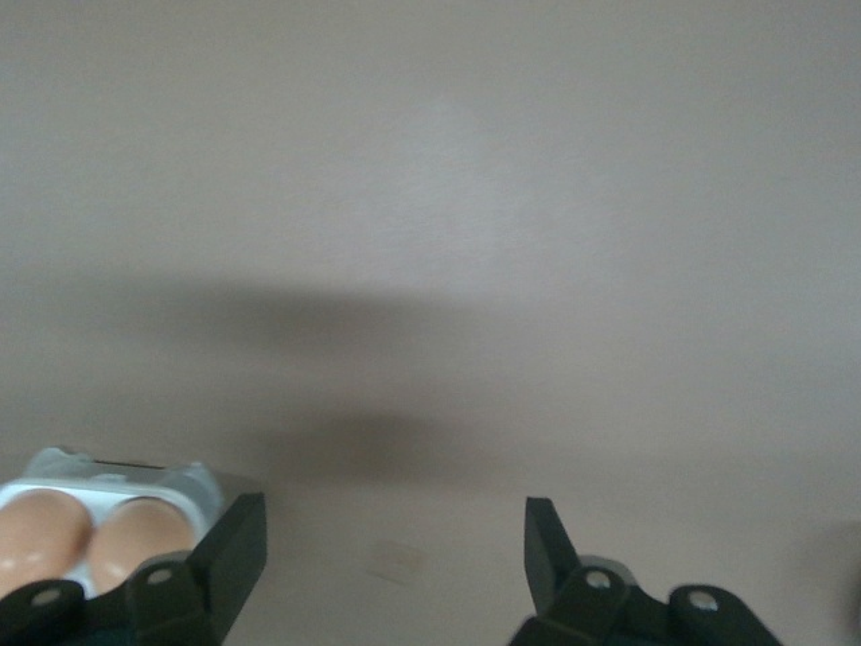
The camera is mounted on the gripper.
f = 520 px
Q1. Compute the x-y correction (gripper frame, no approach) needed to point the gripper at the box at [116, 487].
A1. 14.2 centimeters left; 2.8 centimeters down

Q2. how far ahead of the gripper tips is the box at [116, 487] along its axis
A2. 8.4 centimeters

